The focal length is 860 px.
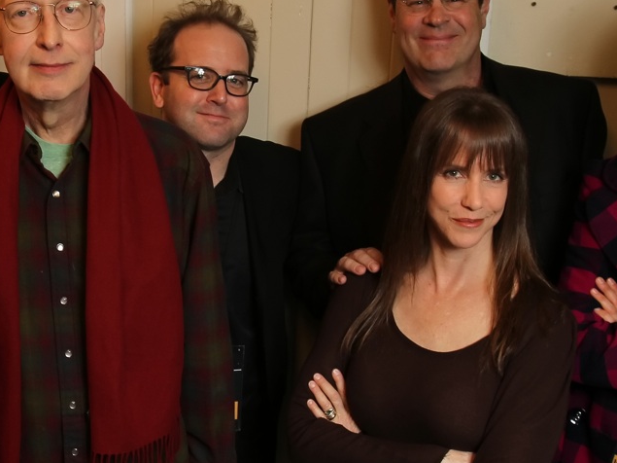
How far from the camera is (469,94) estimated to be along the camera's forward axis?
1.58 metres

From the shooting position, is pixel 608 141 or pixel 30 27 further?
pixel 608 141

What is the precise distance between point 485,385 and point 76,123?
2.78 feet

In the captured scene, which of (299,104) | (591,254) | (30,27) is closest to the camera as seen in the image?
(30,27)

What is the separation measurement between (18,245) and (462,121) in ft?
2.64

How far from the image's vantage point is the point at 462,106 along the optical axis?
1562 millimetres

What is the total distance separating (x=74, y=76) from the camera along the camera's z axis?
4.59ft

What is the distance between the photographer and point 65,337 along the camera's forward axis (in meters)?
1.47

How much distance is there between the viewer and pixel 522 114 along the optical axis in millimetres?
2011

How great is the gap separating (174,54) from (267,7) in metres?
0.38

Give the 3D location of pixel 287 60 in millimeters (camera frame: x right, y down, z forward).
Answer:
(-59, -428, 2169)

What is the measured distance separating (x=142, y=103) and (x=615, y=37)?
1158mm

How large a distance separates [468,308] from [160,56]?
856 millimetres

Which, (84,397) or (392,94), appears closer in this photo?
(84,397)

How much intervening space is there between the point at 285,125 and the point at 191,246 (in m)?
0.71

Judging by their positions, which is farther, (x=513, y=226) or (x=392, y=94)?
(x=392, y=94)

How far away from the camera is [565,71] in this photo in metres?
2.20

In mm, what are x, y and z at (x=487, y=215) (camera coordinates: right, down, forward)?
(300, -27, 1540)

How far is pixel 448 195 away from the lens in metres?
1.54

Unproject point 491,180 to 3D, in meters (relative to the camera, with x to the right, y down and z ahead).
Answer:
(0.31, -0.09, 1.55)

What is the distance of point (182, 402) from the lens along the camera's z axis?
1.64 meters

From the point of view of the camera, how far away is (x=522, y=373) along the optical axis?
1520 mm

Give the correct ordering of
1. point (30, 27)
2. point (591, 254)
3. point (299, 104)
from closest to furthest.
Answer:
point (30, 27) < point (591, 254) < point (299, 104)
